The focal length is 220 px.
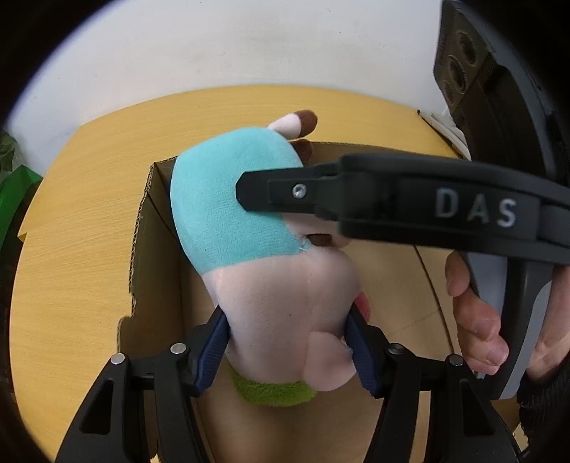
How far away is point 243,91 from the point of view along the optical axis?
1.308ft

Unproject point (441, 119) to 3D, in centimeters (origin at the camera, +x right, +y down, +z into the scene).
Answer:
(44.6, -36.0, 42.9)

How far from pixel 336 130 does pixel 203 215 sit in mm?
317

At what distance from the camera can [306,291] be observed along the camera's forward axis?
3.88 inches

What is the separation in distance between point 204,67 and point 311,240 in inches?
20.87

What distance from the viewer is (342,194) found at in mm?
73

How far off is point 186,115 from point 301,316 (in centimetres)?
41.2

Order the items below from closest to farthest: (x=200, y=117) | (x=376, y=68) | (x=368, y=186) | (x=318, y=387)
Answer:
(x=368, y=186) → (x=318, y=387) → (x=200, y=117) → (x=376, y=68)

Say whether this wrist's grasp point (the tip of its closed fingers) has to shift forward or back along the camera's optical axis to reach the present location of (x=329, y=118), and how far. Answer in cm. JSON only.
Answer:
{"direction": "forward", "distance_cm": 22.1}

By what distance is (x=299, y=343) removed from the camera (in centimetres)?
9.9

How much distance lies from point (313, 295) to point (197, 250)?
0.06 m

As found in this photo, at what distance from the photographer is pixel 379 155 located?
0.223ft

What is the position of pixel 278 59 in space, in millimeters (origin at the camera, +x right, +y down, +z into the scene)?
(-18, -449, 385)

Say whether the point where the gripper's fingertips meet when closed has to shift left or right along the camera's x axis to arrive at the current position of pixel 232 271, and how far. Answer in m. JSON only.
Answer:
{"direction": "left", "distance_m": 0.025}

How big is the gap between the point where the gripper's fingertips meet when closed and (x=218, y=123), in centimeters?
32.5

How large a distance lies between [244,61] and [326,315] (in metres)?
0.56

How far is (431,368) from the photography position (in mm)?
62

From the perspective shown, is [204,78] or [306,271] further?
[204,78]

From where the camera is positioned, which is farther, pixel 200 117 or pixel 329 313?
pixel 200 117

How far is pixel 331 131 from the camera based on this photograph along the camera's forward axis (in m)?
0.33

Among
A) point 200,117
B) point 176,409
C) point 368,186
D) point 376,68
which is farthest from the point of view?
point 376,68

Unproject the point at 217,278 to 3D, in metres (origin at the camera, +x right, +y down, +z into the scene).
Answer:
(-0.033, 0.016, 0.101)

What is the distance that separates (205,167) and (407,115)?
1.977 ft

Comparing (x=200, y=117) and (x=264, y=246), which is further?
(x=200, y=117)

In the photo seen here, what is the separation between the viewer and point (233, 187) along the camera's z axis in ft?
0.34

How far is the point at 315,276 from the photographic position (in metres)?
0.10

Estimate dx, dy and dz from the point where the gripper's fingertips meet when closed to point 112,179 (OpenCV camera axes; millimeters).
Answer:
(-260, -133, 106)
